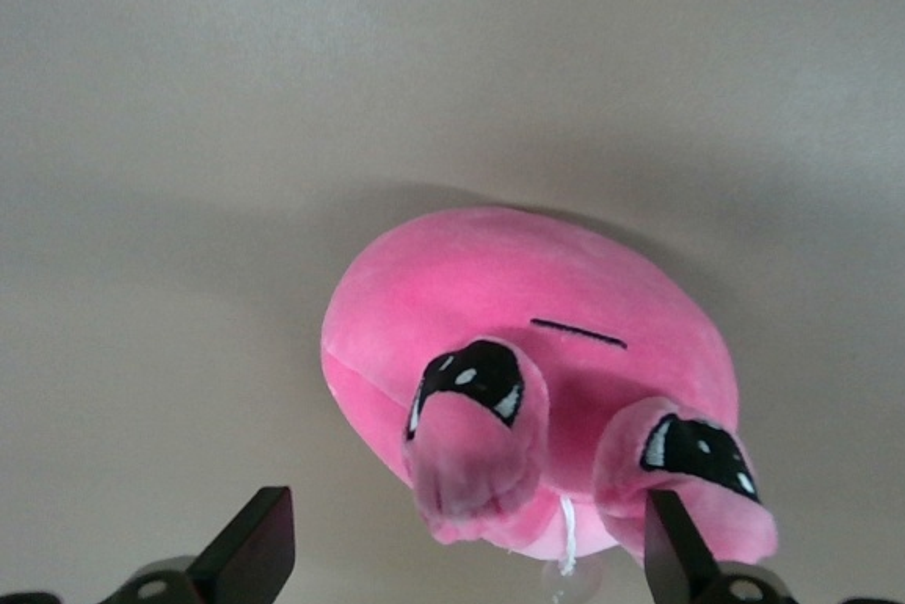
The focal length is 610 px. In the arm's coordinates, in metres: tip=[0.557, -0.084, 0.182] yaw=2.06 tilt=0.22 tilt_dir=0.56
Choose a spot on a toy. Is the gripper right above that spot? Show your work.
Toy: at (534, 367)
Going straight down, the gripper lands at: (469, 520)
Error right in the image ~ 0.020 m
Error up in the image ~ 0.031 m
Image right, in the arm's axes = (cos(yaw), sin(yaw)) = (cos(2.06), sin(2.06)) = (-0.470, 0.883)
Image up, in the arm's axes = (-sin(yaw), cos(yaw)) = (-0.883, -0.470)
Move = error right * image right + error up * image up = 0.020 * (-0.470, 0.883) + 0.031 * (-0.883, -0.470) = (-0.037, 0.003) m
New position = tip + move = (0.557, -0.084) + (-0.037, 0.003) = (0.520, -0.081) m
Distance to move = sqrt((-0.037)**2 + 0.003**2) = 0.037 m
Lined up (within 0.02 m)? 0.037 >= 0.02, so no
